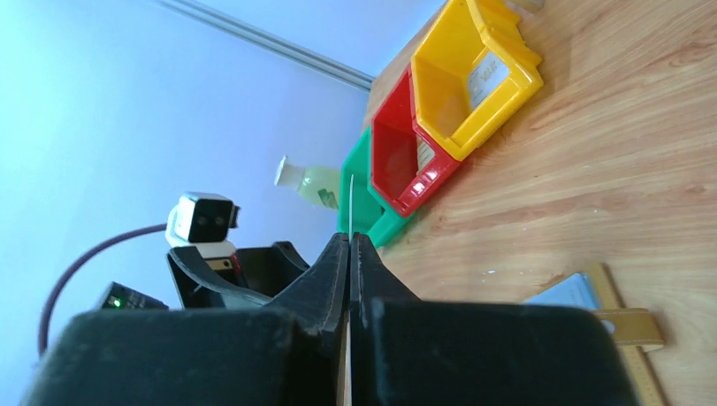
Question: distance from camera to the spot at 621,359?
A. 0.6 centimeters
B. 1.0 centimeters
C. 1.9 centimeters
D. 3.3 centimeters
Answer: D.

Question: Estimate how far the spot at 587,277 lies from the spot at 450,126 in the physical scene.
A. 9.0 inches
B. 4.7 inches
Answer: A.

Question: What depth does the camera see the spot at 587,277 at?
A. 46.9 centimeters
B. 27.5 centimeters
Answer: B.

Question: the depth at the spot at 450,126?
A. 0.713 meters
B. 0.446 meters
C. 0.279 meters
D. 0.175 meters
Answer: B.

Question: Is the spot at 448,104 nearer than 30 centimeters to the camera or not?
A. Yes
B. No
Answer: B.

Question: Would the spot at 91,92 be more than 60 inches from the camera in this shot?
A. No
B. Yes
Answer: A.

